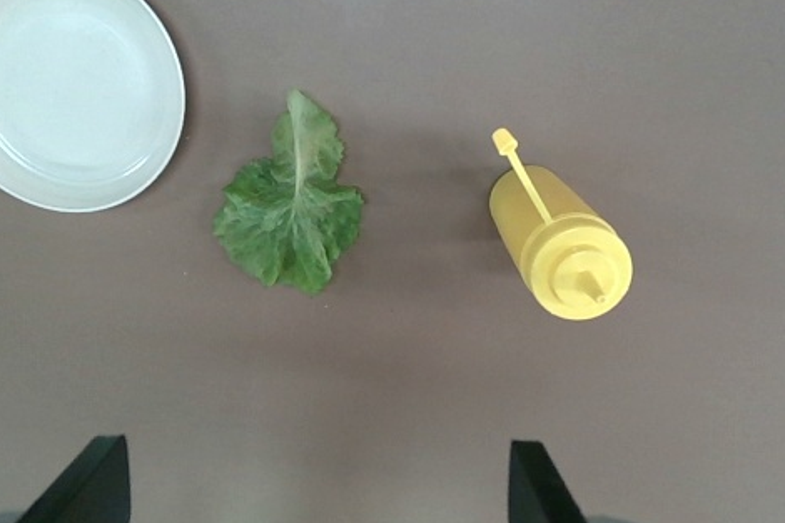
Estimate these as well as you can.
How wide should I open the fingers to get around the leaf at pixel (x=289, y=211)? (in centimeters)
about 11.2 centimeters
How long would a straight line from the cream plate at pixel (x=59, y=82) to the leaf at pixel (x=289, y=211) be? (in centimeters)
about 21.3 centimeters
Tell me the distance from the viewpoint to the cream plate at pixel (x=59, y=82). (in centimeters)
about 51.9 centimeters
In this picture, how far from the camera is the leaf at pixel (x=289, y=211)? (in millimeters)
about 531 millimeters
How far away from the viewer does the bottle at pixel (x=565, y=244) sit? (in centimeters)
about 38.2 centimeters
